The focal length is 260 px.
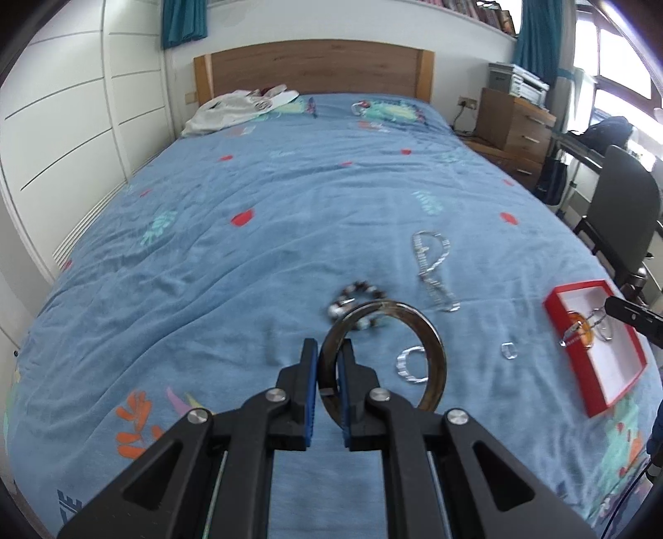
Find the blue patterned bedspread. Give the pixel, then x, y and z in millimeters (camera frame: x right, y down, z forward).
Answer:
(249, 270), at (-101, -12, 315)

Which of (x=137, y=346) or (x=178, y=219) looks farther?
(x=178, y=219)

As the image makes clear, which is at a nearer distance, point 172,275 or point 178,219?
point 172,275

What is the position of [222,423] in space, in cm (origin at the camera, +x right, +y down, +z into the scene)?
(-3.3, 4.4, 6.5)

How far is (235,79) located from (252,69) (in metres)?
0.131

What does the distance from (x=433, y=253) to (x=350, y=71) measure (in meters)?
1.526

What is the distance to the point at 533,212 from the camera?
1.596 feet

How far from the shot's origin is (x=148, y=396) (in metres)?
0.197

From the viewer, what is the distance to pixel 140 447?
0.159 metres

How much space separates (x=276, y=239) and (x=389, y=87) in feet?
5.151

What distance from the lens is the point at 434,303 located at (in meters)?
0.283

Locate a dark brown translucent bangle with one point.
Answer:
(429, 331)

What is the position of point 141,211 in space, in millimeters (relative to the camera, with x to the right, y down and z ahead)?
(-434, -157, 460)

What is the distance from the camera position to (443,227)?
0.397 meters

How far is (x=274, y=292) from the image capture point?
29.2cm

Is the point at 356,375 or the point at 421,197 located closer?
the point at 356,375

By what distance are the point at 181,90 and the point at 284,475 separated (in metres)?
2.075

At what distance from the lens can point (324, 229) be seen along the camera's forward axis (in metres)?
0.372

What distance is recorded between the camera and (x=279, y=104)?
103.7 cm
